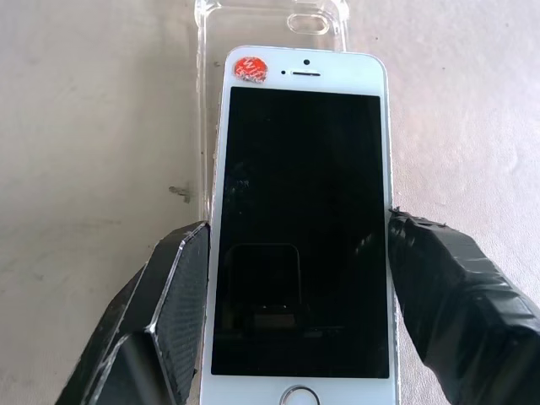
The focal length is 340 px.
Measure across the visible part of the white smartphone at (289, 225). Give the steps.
Real span ~ 5.2 cm
Edge pixels: (211, 225), (386, 225)
Span in pixels = 386 - 211 = 175 px
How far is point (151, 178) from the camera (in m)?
0.111
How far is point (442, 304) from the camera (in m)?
0.068
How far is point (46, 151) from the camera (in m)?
0.111
